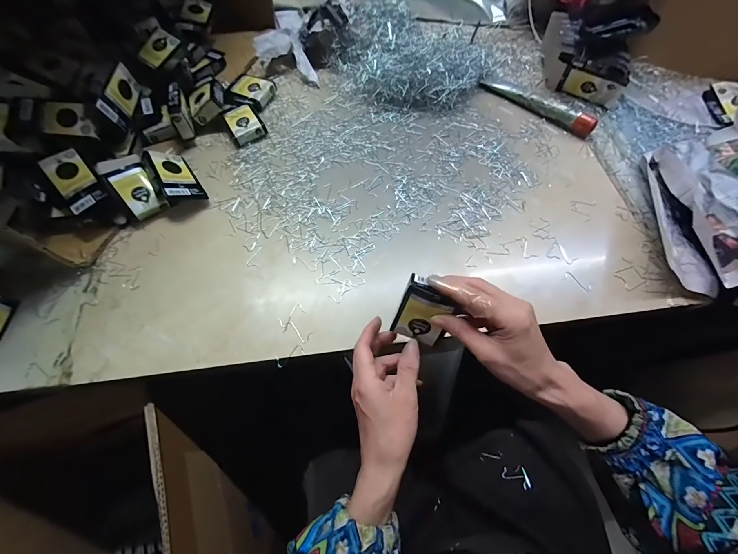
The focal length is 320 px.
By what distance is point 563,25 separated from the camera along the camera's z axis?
543 millimetres

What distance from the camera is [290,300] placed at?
412 millimetres

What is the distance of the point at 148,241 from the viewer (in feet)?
1.486

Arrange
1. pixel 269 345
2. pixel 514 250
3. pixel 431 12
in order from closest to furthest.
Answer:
1. pixel 269 345
2. pixel 514 250
3. pixel 431 12

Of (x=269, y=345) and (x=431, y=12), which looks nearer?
(x=269, y=345)

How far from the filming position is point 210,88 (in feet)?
1.734

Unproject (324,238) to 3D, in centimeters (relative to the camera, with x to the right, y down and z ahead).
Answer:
(-6.3, -5.4, 45.4)

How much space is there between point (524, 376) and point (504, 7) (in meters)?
0.767

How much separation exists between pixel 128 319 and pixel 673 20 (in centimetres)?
98.4

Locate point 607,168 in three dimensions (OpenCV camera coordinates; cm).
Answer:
(37.4, -17.0, 50.3)

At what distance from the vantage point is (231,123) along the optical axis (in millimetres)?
527

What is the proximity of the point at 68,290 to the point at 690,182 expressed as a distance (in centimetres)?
83.9

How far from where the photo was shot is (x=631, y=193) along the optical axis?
0.476 m

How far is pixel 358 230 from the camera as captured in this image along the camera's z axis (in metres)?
0.459

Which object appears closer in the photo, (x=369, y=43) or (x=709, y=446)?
(x=709, y=446)

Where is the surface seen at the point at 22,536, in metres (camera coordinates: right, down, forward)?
(-0.539, 0.403, 0.500)

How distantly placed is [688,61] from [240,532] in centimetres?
112.4

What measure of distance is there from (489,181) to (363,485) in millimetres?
436

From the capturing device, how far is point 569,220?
1.510 feet

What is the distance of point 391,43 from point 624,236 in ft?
1.553

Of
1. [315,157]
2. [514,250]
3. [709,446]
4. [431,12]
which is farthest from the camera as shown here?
[431,12]

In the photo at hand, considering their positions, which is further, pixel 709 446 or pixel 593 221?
pixel 593 221

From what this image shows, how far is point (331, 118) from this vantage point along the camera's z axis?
56.2 cm
